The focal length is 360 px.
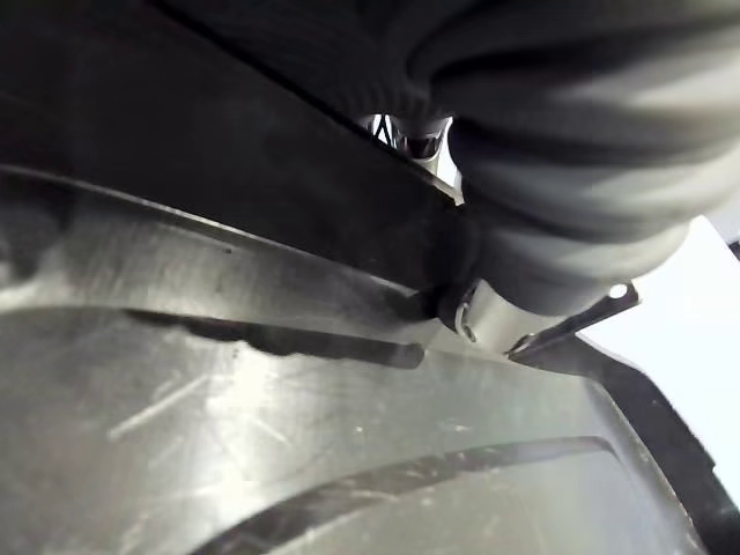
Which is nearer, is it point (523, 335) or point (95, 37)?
point (95, 37)

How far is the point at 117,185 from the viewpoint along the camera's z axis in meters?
0.088

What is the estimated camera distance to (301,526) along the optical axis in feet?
0.282

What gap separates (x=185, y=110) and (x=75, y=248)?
38 millimetres

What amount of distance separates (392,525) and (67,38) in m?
0.131

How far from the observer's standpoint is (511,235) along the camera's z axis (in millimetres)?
75

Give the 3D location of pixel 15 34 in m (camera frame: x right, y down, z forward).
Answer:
(-0.071, -0.052, 0.069)

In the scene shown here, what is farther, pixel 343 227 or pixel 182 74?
pixel 343 227

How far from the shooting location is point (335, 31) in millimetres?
64

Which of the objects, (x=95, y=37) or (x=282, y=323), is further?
(x=282, y=323)

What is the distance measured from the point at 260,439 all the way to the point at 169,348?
3.2 centimetres

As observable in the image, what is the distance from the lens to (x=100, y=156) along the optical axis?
0.271ft

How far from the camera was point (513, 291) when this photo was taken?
88mm

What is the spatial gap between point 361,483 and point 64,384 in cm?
7.2

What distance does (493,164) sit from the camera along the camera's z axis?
0.214 ft

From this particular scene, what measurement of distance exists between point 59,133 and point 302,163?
53 mm

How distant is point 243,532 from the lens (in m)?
0.080

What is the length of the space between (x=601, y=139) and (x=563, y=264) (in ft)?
0.084

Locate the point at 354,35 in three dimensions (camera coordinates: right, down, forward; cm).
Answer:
(-0.4, -4.6, 6.3)

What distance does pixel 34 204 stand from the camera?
7.7 cm

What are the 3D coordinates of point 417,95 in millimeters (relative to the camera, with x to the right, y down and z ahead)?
(8, -43, 76)
